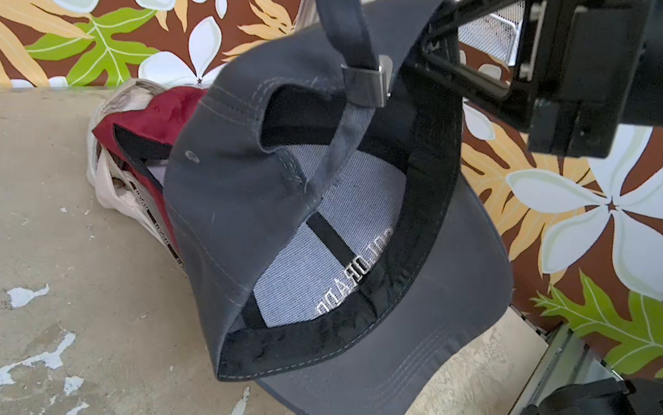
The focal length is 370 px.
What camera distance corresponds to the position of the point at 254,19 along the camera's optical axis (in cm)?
78.0

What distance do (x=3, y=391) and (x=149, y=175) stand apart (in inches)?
7.64

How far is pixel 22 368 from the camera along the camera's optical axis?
300 millimetres

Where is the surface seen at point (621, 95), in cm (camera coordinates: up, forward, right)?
(3.5, 12.8, 9.8)

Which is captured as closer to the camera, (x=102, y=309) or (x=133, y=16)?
(x=102, y=309)

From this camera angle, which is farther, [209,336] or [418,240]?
[418,240]

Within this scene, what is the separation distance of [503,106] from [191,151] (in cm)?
15.5

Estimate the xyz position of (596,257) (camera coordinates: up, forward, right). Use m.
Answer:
(-0.072, 0.551, 0.399)

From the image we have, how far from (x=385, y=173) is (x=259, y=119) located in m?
0.11

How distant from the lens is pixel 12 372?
11.64 inches

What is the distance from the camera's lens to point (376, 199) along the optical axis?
0.866 ft

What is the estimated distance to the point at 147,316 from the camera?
1.205 ft

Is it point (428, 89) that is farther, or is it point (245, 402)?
point (245, 402)

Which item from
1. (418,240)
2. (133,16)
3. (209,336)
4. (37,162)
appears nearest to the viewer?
(209,336)

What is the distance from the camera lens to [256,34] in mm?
803

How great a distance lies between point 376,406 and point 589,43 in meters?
0.22

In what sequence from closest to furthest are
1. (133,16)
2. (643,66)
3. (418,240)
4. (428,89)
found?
(643,66) → (428,89) → (418,240) → (133,16)

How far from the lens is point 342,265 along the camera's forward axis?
0.25 metres

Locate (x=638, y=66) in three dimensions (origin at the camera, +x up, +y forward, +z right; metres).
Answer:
(0.047, 0.138, 0.111)

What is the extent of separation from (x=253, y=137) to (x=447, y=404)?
37.5cm

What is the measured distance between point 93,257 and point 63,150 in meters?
0.18

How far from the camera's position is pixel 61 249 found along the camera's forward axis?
0.39 meters

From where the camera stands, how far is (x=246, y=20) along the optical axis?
770 millimetres
